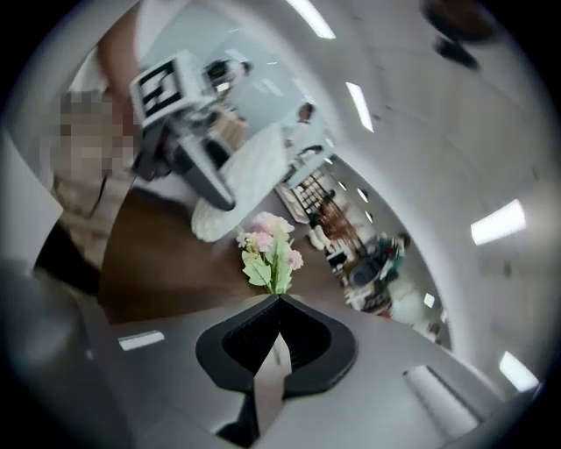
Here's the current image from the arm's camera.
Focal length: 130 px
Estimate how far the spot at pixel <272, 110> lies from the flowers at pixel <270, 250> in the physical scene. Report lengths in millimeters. Approximately 3710 millimetres
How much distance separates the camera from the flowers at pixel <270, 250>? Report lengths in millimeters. Approximately 246 millimetres
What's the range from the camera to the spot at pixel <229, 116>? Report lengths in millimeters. Approximately 1632 millimetres
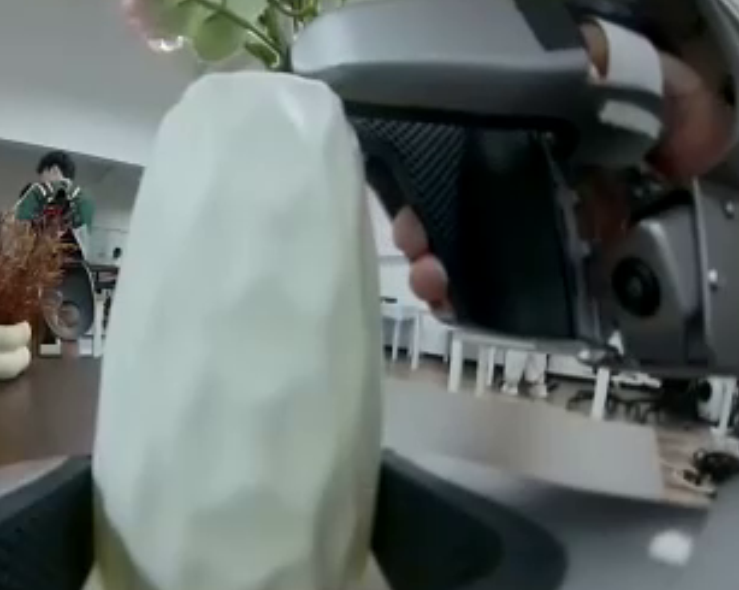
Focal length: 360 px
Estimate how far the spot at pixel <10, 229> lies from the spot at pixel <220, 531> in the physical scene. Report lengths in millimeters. Approximately 503 millimetres
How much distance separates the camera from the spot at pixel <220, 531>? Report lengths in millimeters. Approximately 68 millimetres
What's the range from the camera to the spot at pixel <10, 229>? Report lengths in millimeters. Approximately 308 millimetres
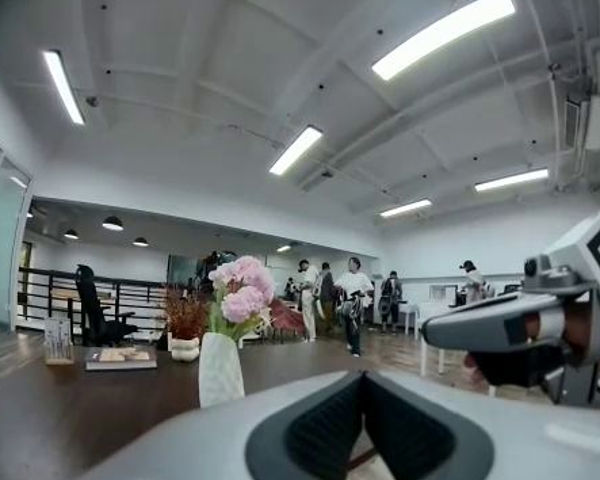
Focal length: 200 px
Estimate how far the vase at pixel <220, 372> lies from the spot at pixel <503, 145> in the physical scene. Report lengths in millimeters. Approximately 4427 millimetres
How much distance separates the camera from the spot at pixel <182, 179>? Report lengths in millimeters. Approximately 3715 millimetres
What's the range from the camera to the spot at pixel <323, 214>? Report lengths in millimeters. Approximately 5086 millimetres
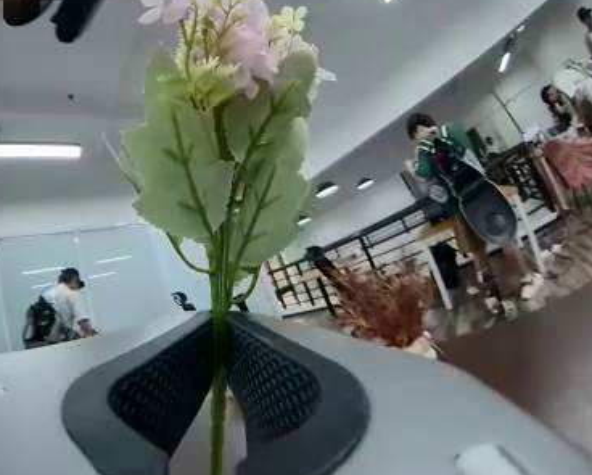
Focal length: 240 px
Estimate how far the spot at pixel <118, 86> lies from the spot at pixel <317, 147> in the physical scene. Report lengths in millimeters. Approximately 3134 millimetres
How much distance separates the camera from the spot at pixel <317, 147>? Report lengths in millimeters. Approximately 3892 millimetres
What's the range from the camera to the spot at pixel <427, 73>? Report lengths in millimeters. Approximately 2810 millimetres
